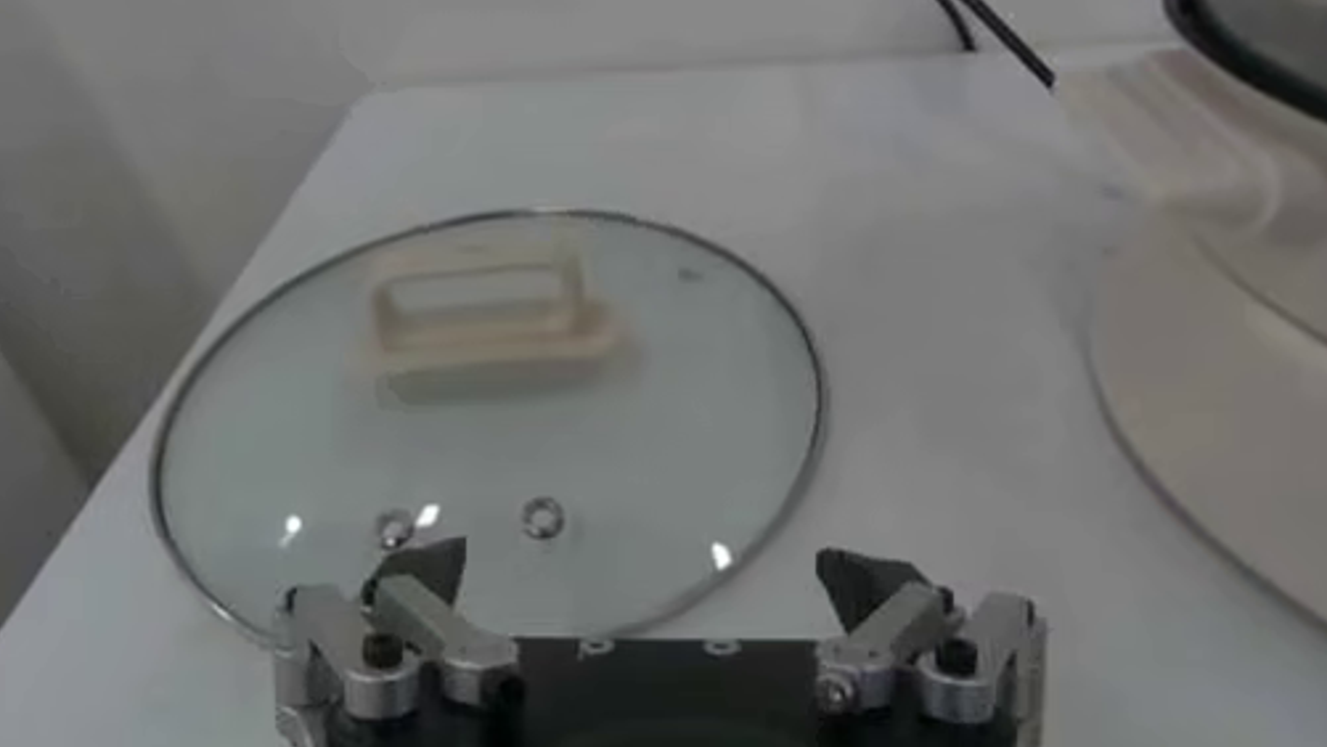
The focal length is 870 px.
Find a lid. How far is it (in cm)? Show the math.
Position in the image: (525, 382)
Opposite edges: (164, 429), (823, 419)
Span in pixels = sqrt((823 - 164)^2 + (429 - 419)^2) = 659 px
Actual span ≈ 27.3 cm
Depth = focal length * actual span / span in pixels = 870 * 27.3 / 659 = 36.0 cm
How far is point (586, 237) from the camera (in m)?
0.454
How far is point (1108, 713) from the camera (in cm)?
25.0
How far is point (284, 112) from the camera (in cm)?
66.8
